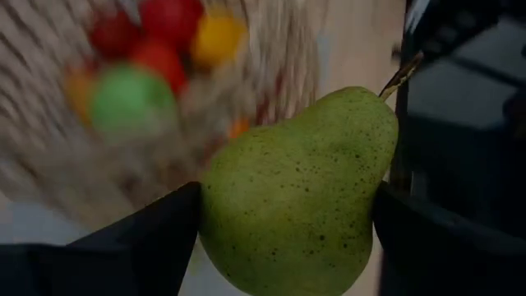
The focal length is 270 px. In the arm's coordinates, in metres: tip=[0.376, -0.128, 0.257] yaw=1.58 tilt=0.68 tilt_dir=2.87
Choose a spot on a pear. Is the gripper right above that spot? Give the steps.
Pear: at (295, 191)
Spot straight below the gripper: (289, 197)
Gap right in the picture ≈ -0.005 m (measured in the arm's xy plane; from this camera angle, the point appears right of the landing spot)
Gap up in the picture ≈ -0.002 m
Picture right, in the arm's axes = (cos(yaw), sin(yaw)) = (cos(1.58), sin(1.58)) = (-0.009, 1.000)
Picture up, in the arm's axes = (-sin(yaw), cos(yaw)) = (-1.000, -0.009)
Move = gap right * picture right + gap up * picture up = -0.005 * (-0.009, 1.000) + (-0.002) * (-1.000, -0.009) = (0.002, -0.005) m
New position = tip + move = (0.376, -0.128) + (0.002, -0.005) = (0.378, -0.133) m
Length of the move = sqrt(0.002^2 + (-0.005)^2) = 0.005 m
Lined up (within 0.02 m)? 0.005 < 0.02, so yes
